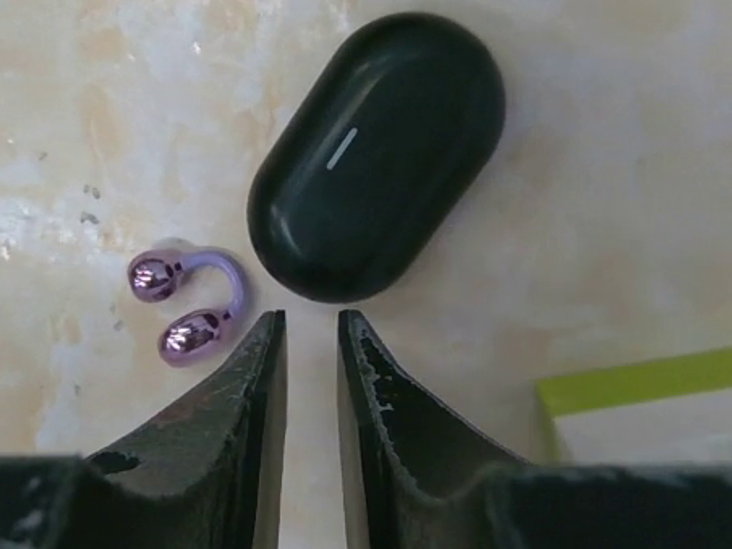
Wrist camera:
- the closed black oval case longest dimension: 2.6 inches.
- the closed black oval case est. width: 1.5 inches.
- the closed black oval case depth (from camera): 5.6 inches.
